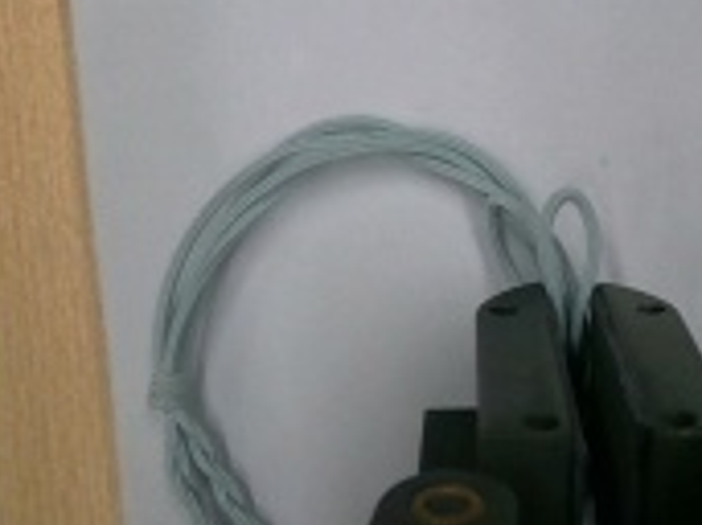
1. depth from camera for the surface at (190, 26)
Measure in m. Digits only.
0.121
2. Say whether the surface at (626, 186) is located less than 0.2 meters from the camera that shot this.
yes
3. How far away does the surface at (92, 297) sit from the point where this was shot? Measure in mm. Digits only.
138
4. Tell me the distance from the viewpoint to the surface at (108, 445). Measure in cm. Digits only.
13.5
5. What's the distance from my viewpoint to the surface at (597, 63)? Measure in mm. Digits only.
112
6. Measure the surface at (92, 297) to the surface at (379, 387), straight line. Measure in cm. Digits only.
5.0
